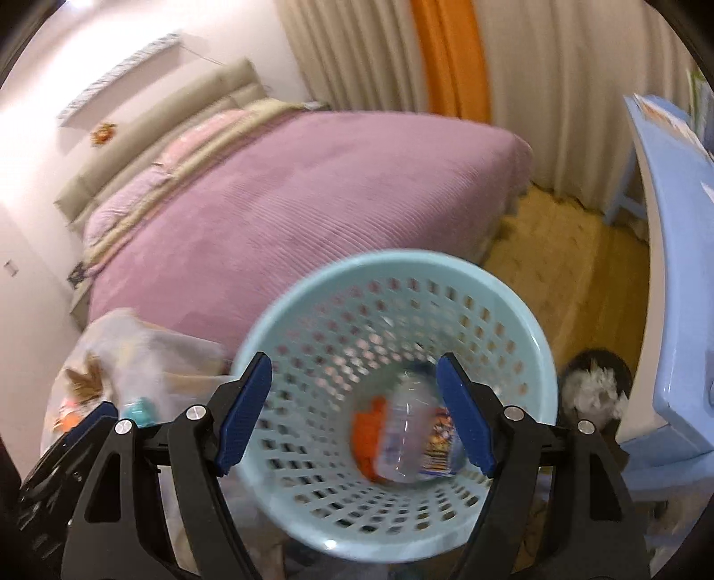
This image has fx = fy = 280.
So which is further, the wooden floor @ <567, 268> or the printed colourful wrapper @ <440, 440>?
I'd go with the wooden floor.

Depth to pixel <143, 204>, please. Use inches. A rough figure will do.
44 inches, roughly.

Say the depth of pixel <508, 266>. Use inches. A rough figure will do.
Estimated at 40 inches.

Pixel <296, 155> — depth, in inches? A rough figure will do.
38 inches or so.

